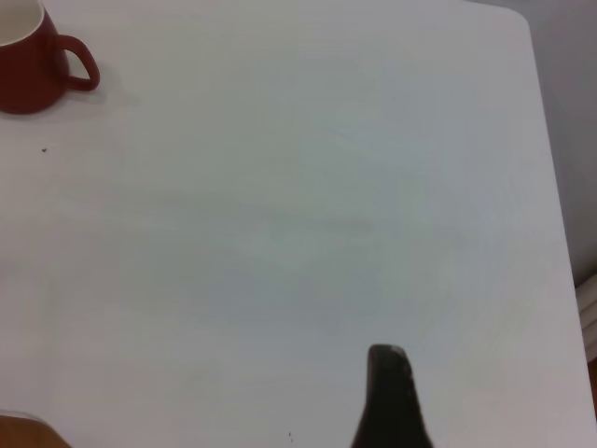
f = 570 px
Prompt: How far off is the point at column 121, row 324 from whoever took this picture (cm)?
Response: 43.9 cm

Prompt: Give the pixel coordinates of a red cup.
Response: column 28, row 70

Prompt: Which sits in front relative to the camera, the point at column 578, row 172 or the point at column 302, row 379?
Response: the point at column 302, row 379

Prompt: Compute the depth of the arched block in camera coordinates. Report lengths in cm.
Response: not visible

